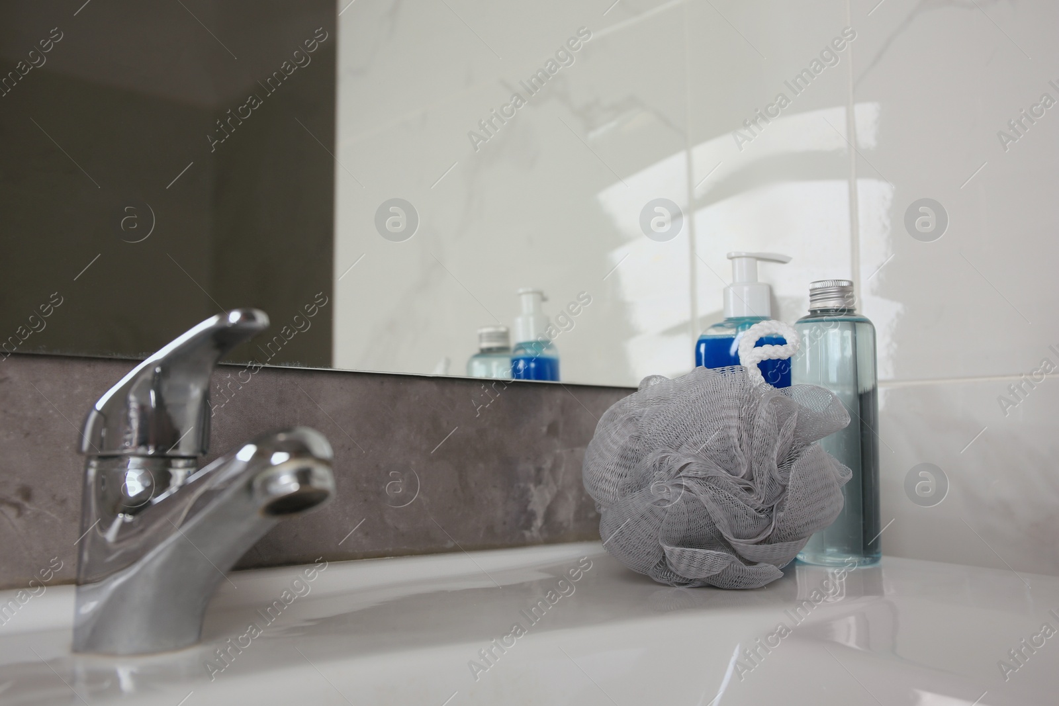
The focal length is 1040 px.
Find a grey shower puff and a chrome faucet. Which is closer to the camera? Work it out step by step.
Grey shower puff: pixel (715, 476), depth ≈ 53.3 cm
Chrome faucet: pixel (175, 497), depth ≈ 42.3 cm
Compare the depths: 42.3 < 53.3
Closer to the camera: chrome faucet
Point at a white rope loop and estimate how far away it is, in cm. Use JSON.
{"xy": [766, 351], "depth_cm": 60.6}
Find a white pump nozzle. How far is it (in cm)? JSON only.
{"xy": [749, 286], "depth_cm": 68.6}
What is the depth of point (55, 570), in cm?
50.9
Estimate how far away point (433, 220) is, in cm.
65.6
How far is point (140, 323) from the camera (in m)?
0.540
